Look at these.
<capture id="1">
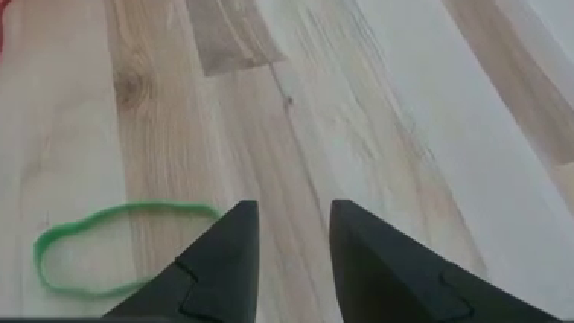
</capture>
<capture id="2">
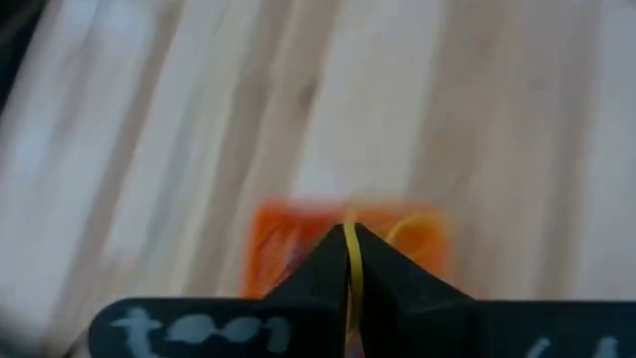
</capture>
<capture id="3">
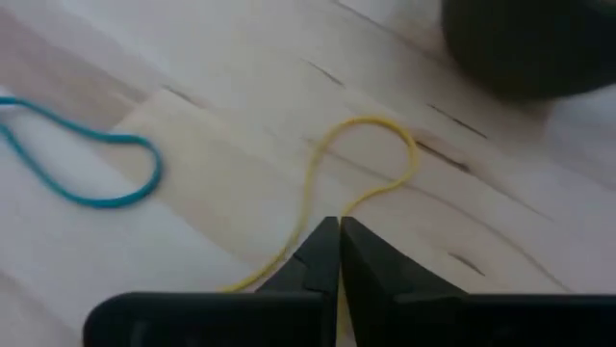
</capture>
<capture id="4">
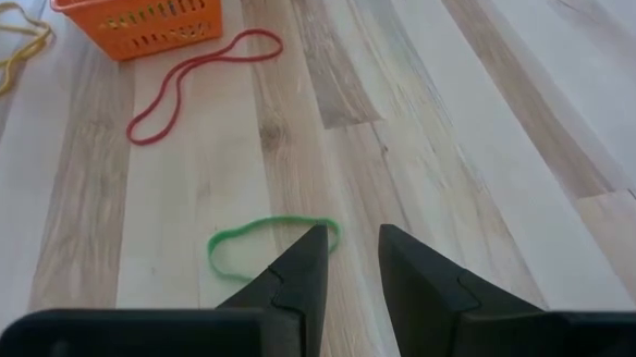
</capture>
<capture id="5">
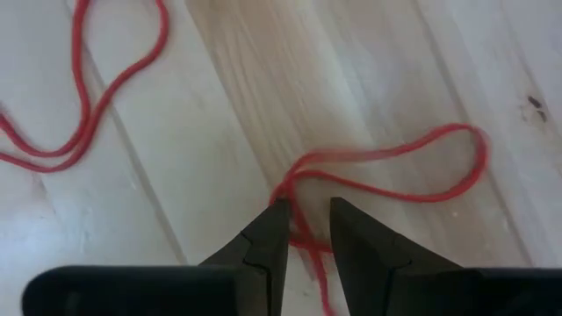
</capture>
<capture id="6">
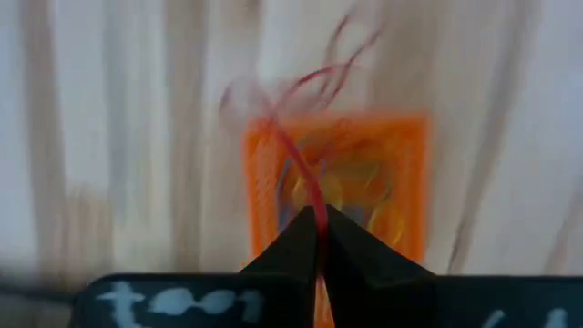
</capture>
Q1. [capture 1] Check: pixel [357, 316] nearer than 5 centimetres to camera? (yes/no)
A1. No.

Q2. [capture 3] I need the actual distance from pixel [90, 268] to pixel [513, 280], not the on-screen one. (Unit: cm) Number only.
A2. 14.7

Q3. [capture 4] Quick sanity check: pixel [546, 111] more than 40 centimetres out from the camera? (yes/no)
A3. No.

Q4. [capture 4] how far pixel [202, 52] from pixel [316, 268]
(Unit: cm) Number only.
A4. 26.0

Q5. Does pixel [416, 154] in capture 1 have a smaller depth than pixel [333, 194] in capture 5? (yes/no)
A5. No.

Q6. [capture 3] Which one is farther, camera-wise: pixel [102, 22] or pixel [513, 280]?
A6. pixel [102, 22]

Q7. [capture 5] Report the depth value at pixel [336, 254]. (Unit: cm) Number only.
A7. 9.5

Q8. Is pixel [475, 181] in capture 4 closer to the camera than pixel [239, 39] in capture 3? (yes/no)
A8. No.

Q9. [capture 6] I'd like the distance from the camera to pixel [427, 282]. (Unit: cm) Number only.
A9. 3.8

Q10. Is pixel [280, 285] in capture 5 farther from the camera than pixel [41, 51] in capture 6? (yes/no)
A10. No.

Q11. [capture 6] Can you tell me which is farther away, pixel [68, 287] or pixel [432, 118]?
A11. pixel [68, 287]

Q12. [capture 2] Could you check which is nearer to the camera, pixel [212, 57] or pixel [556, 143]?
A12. pixel [556, 143]

